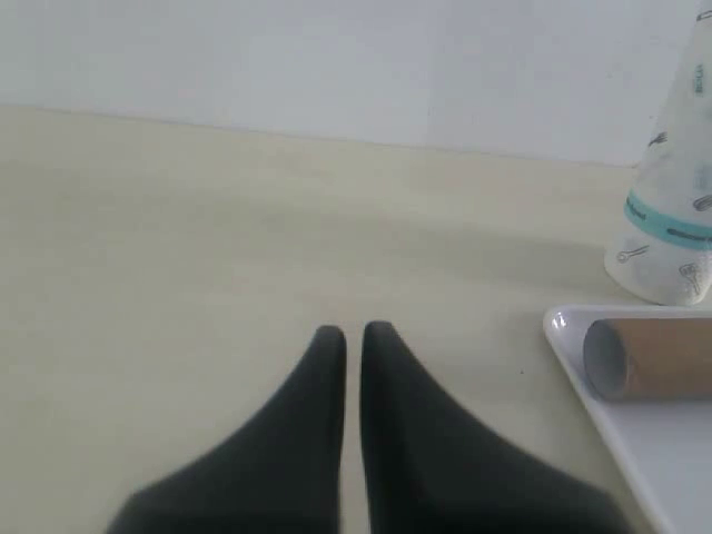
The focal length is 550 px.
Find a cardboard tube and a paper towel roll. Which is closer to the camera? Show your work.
Cardboard tube: pixel (636, 358), depth: about 30.9 cm
Paper towel roll: pixel (659, 258), depth: about 42.4 cm
Comparison: 30.9 < 42.4
Closer: cardboard tube
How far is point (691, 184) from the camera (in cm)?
39.6
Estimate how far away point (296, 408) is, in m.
0.080
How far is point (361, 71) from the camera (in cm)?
63.1
